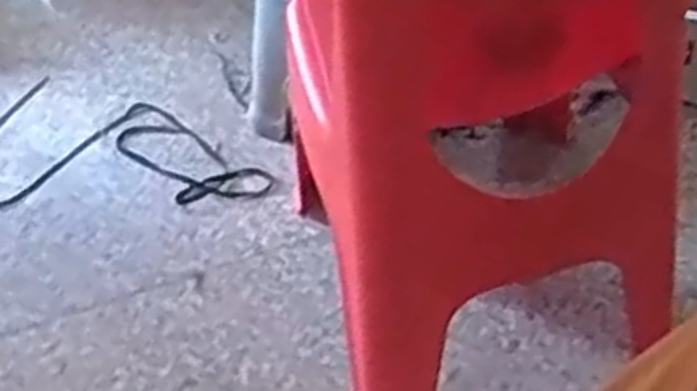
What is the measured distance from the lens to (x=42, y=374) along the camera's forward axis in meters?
1.198

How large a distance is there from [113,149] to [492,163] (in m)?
0.507

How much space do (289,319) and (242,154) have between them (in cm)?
27.5

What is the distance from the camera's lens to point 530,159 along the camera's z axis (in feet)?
4.354

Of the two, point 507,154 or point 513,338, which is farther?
point 507,154

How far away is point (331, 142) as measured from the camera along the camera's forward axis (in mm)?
943

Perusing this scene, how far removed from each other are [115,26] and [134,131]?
0.250 metres

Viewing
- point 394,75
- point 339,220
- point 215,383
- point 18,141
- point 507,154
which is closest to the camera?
point 394,75

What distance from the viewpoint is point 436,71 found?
0.894m

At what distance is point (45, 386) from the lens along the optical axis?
1.188 metres

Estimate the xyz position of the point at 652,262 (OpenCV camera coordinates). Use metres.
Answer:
(0.276, 0.061, 0.957)

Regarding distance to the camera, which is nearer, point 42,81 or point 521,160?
point 521,160

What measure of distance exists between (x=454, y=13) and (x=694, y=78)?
646 millimetres

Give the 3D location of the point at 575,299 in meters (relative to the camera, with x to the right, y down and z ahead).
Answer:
(0.262, 0.120, 1.228)

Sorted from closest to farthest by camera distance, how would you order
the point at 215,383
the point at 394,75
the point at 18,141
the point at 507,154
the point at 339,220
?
the point at 394,75, the point at 339,220, the point at 215,383, the point at 507,154, the point at 18,141

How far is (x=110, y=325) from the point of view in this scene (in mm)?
1231

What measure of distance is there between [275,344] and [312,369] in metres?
0.054

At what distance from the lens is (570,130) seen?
1.398 meters

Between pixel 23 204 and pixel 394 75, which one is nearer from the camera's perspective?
pixel 394 75

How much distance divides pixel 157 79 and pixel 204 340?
0.464 meters

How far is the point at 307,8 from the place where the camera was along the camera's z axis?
3.609 ft

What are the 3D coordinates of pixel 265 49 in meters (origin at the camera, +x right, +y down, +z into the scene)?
(-0.109, -0.191, 1.384)

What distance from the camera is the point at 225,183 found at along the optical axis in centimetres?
137.0
